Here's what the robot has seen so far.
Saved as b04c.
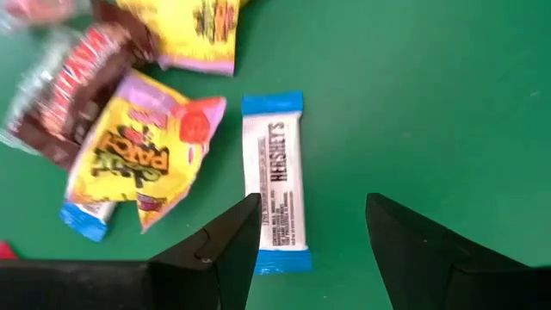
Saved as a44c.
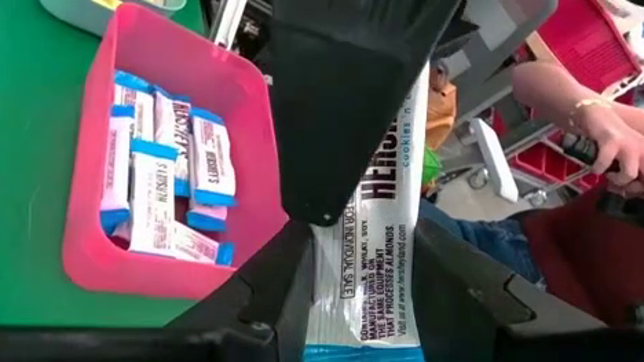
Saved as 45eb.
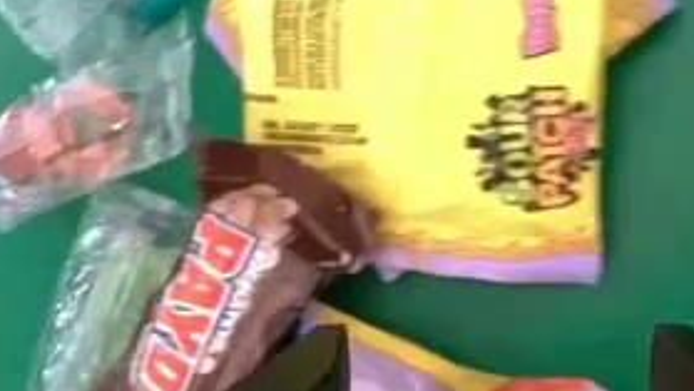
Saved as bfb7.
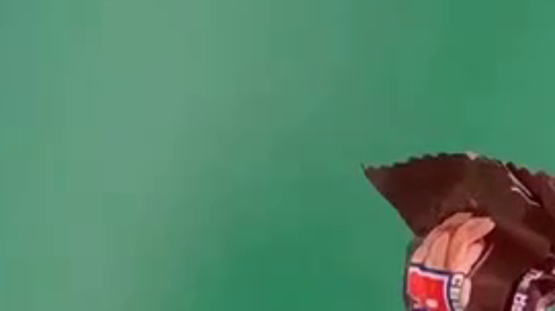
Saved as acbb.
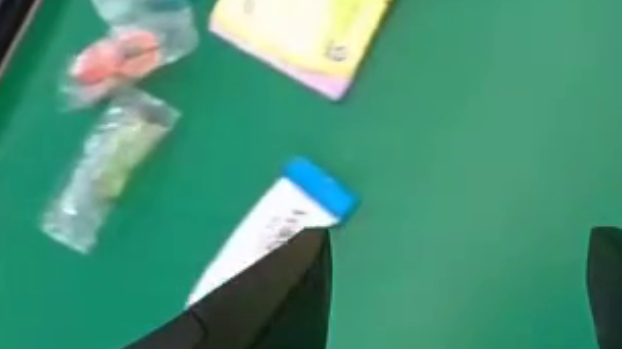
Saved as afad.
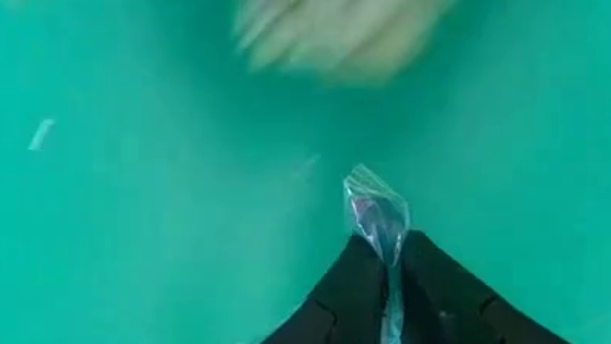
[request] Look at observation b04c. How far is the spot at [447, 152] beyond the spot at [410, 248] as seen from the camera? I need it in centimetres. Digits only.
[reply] 7.0
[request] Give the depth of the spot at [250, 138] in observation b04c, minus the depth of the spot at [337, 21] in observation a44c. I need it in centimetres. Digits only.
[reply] 7.7
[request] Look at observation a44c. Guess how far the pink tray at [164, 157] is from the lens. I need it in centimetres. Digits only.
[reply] 30.4
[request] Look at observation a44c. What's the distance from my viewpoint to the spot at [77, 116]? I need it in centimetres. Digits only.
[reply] 29.7
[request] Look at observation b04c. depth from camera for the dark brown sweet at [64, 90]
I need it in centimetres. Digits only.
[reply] 15.3
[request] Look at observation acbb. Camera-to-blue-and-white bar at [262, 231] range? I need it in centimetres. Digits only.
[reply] 30.6
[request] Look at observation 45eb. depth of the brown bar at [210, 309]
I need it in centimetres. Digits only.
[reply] 17.0
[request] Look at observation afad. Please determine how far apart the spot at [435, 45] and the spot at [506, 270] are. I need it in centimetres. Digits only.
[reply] 6.8
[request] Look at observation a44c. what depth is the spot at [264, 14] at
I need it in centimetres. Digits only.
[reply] 53.6
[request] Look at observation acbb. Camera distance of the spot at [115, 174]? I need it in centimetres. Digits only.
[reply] 33.3
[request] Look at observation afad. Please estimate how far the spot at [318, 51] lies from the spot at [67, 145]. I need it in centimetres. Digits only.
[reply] 8.0
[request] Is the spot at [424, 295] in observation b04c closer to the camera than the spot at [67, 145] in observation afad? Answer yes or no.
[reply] Yes.
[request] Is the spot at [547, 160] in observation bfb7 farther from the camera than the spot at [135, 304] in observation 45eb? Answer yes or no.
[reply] Yes.
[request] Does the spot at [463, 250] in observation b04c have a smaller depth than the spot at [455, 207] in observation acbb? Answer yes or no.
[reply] Yes.
